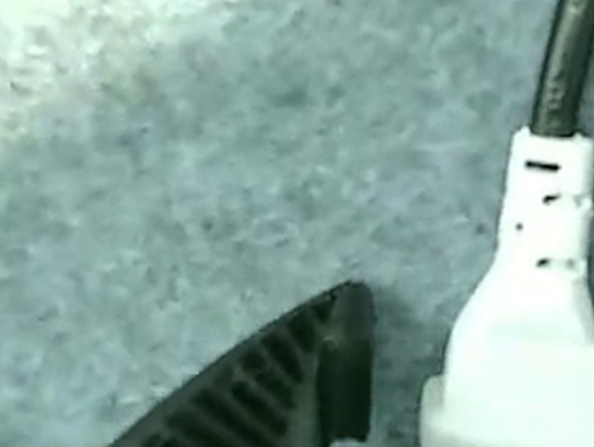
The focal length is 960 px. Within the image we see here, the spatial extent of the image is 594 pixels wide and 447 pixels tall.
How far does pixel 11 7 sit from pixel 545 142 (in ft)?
0.249

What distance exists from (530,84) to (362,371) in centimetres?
4.5

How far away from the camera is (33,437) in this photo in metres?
0.165

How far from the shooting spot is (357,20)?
13.0 cm

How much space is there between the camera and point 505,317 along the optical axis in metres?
0.117

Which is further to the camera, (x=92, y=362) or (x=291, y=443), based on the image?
(x=92, y=362)

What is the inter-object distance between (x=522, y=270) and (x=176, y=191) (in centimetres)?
5.3

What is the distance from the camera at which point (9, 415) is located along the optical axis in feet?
0.538

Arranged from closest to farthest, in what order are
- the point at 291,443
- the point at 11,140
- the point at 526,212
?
the point at 291,443
the point at 526,212
the point at 11,140

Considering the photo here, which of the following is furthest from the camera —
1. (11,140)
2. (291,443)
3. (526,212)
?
(11,140)

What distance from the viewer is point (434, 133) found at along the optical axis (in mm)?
134

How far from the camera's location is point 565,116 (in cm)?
12.3

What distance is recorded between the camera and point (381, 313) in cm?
14.5

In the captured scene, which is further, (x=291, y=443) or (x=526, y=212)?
(x=526, y=212)

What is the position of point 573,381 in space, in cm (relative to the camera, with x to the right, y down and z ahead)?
(3.3, 1.9, 11.5)

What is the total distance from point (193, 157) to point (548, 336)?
0.188 ft

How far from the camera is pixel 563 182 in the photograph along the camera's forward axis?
12.3 cm

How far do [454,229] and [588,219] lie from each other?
0.021 metres

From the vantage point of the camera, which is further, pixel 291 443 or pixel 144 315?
pixel 144 315

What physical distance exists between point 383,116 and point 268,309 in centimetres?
3.5

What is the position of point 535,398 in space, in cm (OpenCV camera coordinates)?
(2.9, 2.1, 11.7)

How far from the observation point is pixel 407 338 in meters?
0.146

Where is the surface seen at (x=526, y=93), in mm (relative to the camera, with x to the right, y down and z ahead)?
(31, -18, 129)
